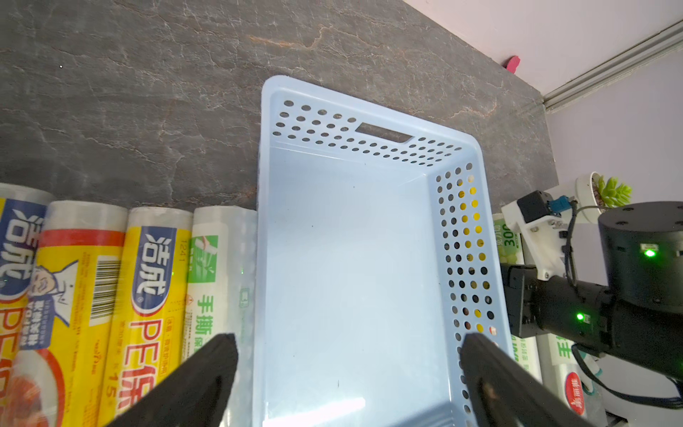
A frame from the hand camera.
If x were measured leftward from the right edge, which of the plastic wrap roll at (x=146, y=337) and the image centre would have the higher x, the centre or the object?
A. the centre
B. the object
B

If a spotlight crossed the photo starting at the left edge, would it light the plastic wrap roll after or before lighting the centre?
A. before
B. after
A

